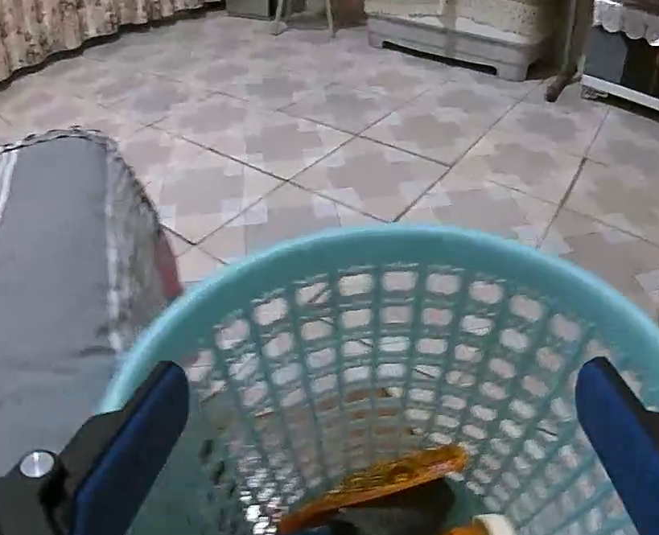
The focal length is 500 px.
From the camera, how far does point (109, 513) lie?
7.3 cm

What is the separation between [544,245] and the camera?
1.01 meters

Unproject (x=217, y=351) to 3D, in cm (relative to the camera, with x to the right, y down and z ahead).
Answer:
(-5.3, 4.0, 22.9)

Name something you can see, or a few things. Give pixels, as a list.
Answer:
- light blue mesh basket (234, 291)

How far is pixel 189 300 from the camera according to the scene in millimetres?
214

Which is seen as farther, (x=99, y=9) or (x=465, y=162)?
(x=99, y=9)

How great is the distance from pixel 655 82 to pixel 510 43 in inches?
22.82

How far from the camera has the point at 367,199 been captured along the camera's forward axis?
115.7 cm

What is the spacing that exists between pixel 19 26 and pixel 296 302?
8.326ft

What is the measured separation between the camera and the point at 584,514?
0.751 feet

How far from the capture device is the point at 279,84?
1719 mm

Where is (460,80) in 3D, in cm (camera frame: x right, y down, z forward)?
(48.6, -69.7, 172.1)

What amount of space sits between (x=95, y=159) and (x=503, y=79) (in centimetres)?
175.0

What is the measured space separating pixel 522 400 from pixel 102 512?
0.26 meters

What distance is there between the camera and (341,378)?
0.984 ft

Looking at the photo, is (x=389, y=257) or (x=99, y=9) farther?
(x=99, y=9)

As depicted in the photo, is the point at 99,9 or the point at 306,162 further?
the point at 99,9

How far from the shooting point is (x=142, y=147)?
1.40m
